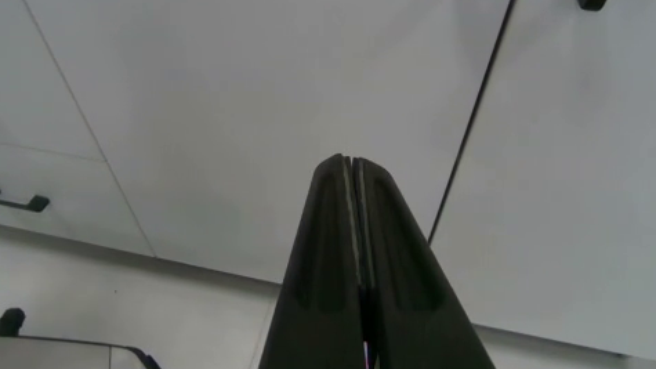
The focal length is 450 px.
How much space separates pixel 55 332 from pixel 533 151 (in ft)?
2.397

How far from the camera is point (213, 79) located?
0.413 m

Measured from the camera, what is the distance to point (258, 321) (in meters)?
0.728

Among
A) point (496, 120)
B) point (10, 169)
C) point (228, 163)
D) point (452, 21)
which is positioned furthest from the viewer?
point (10, 169)

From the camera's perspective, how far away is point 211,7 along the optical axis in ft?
1.173

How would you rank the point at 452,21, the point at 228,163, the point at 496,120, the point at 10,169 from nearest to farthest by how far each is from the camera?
1. the point at 452,21
2. the point at 496,120
3. the point at 228,163
4. the point at 10,169

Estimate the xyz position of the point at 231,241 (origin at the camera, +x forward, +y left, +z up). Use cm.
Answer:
(62.1, 13.4, -7.9)

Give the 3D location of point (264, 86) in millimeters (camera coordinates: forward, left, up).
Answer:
(409, 58, 88)

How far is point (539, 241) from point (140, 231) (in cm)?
52.4

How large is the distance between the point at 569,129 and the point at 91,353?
20.86 inches

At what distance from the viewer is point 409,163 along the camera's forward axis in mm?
455

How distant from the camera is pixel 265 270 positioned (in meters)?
0.666

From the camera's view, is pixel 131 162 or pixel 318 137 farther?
pixel 131 162

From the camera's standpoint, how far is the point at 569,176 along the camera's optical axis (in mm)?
433

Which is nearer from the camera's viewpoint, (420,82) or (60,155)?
(420,82)

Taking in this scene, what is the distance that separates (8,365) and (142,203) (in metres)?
0.226

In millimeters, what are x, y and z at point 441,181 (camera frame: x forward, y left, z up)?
(466, -115, 2)

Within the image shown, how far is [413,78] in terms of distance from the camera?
0.380m

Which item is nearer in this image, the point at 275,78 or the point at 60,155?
the point at 275,78

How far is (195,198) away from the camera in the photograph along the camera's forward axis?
1.831 feet

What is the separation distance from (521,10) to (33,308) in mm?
804

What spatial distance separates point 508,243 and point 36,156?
58.0 cm

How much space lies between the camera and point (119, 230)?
2.139ft
